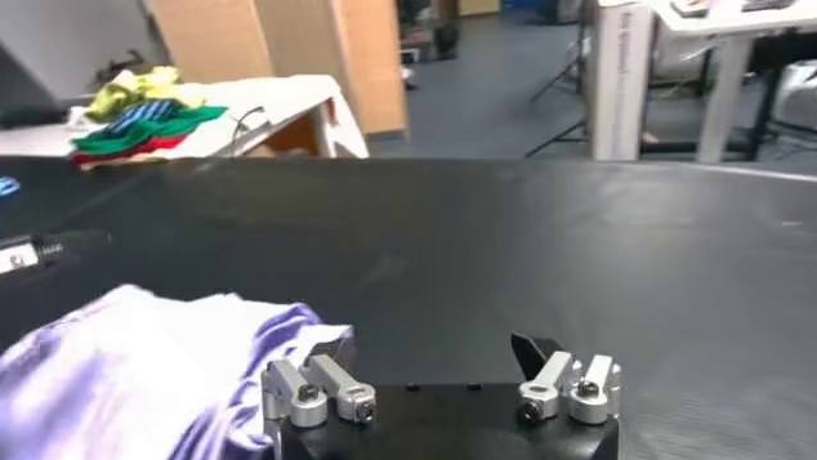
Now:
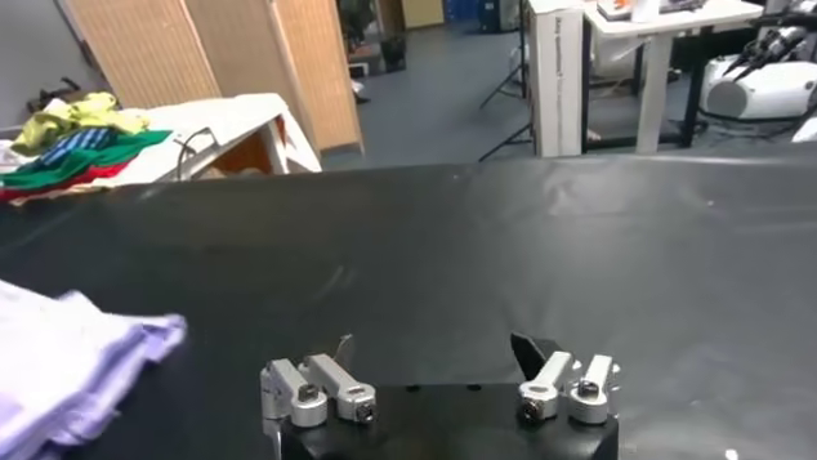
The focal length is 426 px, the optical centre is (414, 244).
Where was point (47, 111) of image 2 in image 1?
[116, 81]
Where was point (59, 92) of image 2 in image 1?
[126, 63]
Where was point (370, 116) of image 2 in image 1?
[419, 104]
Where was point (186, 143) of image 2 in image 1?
[240, 120]
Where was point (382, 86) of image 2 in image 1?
[432, 74]
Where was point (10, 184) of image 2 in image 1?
[82, 149]
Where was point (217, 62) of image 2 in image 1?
[273, 41]
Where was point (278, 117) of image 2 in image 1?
[330, 100]
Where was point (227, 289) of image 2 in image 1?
[275, 268]
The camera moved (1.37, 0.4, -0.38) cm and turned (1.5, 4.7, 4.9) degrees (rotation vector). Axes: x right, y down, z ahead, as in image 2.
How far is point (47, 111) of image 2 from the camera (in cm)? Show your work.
In image 1: (116, 81)
Lens distortion: small
Corrected for the turn = (116, 81) rotated by (-1.5, -4.7, -4.9) degrees = (50, 112)
Disparity in x = 50 - 47 = 3 px, too small to triangulate
Depth by eye ≈ 83.0 cm
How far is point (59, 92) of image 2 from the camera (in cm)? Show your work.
In image 1: (126, 63)
Lens distortion: small
Corrected for the turn = (126, 63) rotated by (-1.5, -4.7, -4.9) degrees = (60, 93)
Disparity in x = 60 - 59 = 1 px, too small to triangulate
Depth by eye ≈ 332.6 cm
